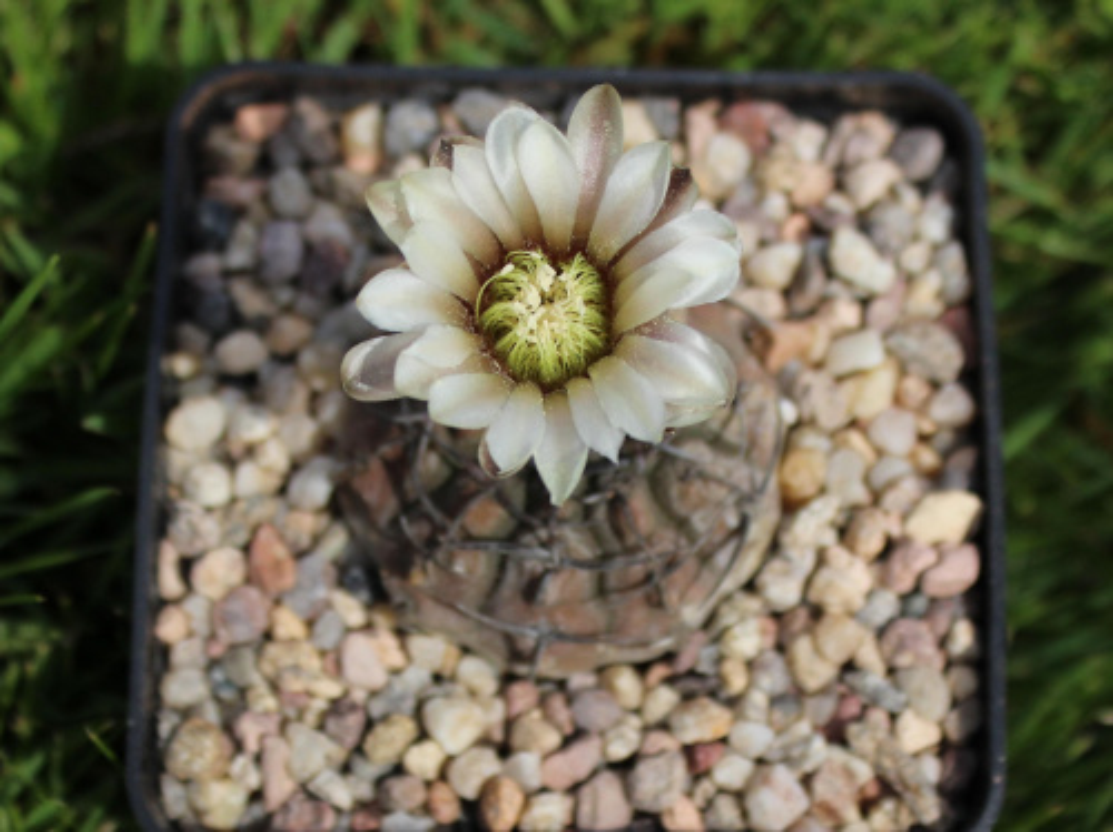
Between the pink-tinged petal seen at (595, 150) and the pebble seen at (942, 517), how far is it? A rough figure will do. About 7 centimeters.
Less than 37 centimeters between the lens and the pebble seen at (942, 517)? Yes
depth check: the pink-tinged petal seen at (595, 150) vs the spot at pixel (208, 706), which is farther The spot at pixel (208, 706) is the farther one.
